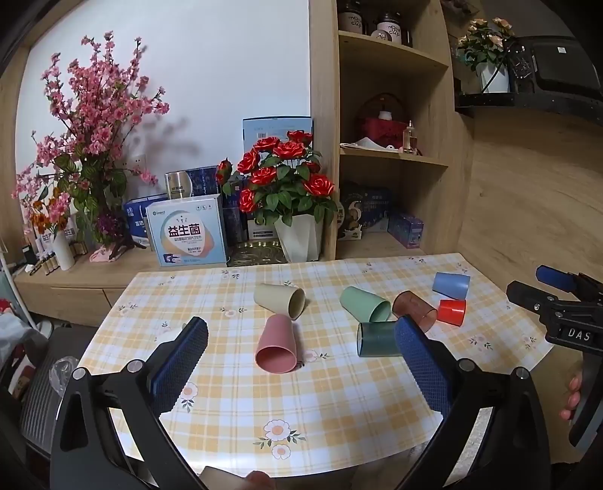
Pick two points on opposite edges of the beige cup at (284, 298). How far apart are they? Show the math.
Real size ≈ 12.5 cm
Endpoints: (255, 287), (305, 307)
Size in the image = √((305 - 255)² + (307 - 287)²) = 54 px
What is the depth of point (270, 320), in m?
0.428
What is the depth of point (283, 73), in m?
0.763
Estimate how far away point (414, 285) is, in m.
0.610
